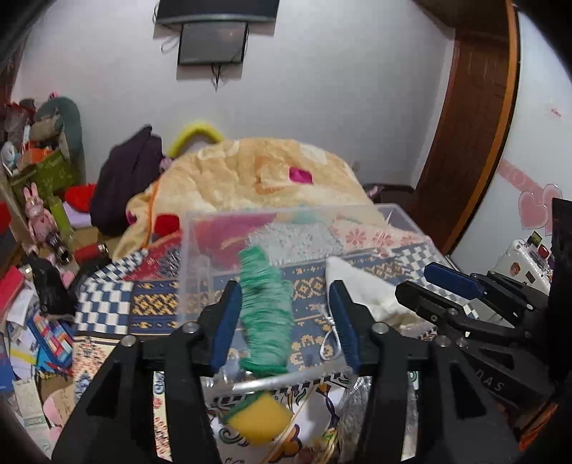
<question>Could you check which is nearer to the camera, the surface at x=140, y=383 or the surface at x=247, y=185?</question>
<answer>The surface at x=140, y=383.</answer>
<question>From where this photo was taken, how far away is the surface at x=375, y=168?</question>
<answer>190.3 cm.</answer>
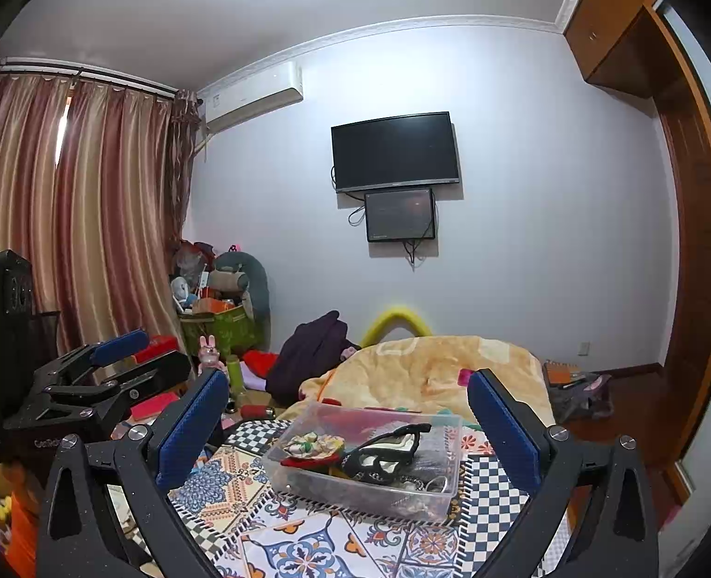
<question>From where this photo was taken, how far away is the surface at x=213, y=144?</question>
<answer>194.7 cm.</answer>
